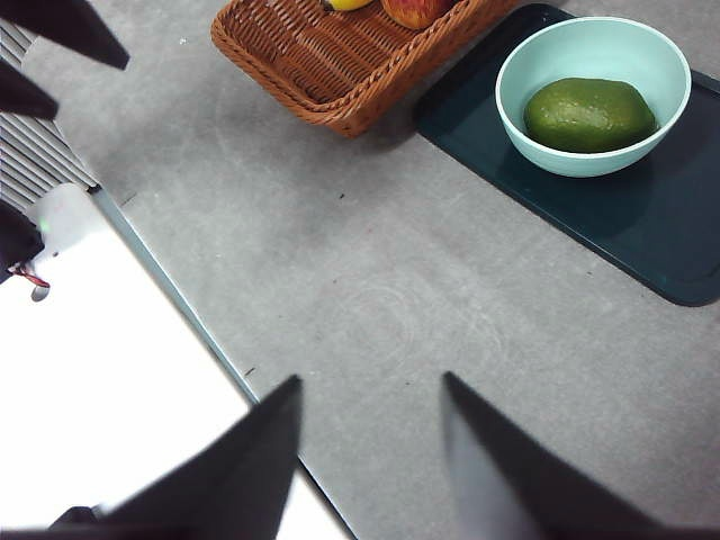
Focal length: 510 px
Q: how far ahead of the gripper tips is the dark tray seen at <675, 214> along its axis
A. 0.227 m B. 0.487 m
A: A
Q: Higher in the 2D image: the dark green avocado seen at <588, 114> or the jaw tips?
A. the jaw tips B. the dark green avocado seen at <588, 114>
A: B
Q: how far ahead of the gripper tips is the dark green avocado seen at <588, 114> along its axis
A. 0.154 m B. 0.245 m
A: B
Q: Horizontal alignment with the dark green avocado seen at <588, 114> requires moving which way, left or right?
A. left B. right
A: B
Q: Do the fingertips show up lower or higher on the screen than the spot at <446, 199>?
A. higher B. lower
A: B
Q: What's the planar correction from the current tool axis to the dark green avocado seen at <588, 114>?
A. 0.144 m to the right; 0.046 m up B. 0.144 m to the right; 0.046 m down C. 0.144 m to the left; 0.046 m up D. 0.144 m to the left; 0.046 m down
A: A
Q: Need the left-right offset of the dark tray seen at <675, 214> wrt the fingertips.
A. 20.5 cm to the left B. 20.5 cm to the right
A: B
